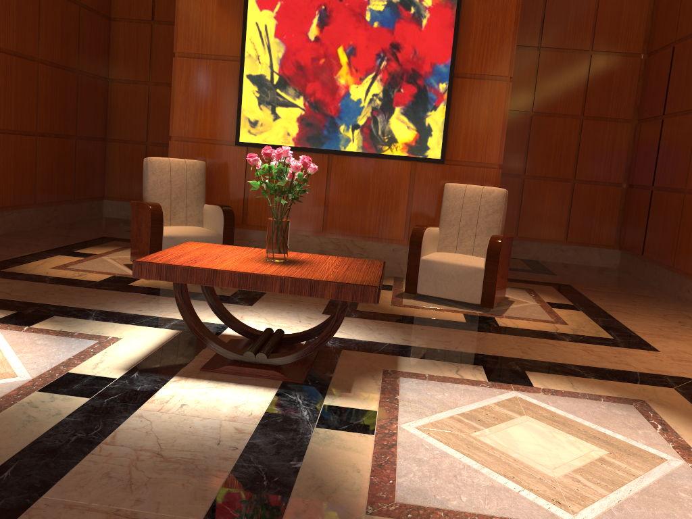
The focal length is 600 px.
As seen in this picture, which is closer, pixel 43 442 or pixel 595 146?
pixel 43 442

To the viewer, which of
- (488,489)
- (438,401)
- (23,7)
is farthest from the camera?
(23,7)

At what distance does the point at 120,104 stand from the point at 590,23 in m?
6.18

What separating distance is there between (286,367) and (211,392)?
0.43m

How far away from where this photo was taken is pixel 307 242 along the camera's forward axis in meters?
5.89

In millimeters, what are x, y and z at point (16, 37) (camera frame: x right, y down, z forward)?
(-3396, -2042, 6174)

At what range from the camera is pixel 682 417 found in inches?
114

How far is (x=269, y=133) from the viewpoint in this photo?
570 cm

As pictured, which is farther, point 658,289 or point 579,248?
point 579,248

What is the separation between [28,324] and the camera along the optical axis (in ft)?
11.2

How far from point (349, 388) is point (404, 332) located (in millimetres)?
1118

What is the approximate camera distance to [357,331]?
3858 mm

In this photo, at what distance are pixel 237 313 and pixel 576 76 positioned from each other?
5.60 meters

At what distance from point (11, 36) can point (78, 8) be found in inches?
53.0

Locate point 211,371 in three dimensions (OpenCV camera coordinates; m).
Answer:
(-0.66, 0.67, 2.94)

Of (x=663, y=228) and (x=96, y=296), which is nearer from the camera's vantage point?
(x=96, y=296)

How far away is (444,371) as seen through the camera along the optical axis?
325cm

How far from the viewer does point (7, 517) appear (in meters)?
1.70

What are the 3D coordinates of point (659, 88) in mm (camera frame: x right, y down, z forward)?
(3607, -1685, 6880)

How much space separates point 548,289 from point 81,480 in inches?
192

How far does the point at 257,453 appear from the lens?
2.19 m

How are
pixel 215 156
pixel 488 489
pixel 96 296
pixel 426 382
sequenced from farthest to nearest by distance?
pixel 215 156
pixel 96 296
pixel 426 382
pixel 488 489

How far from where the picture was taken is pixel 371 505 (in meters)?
1.92
